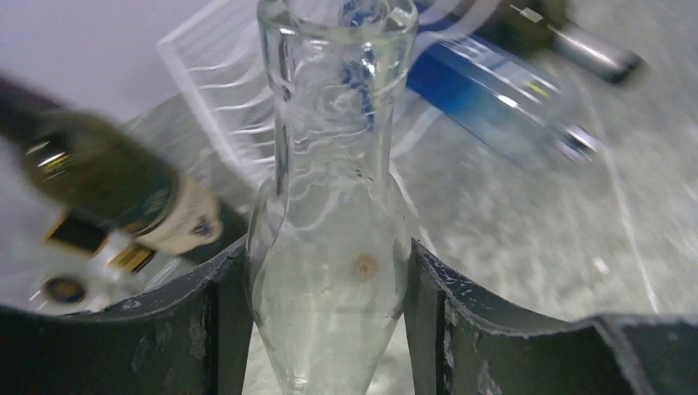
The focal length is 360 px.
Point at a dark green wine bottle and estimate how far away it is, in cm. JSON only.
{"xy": [88, 166], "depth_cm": 24.8}
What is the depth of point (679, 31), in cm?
35.6
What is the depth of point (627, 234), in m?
0.290
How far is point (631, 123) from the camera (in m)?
0.330
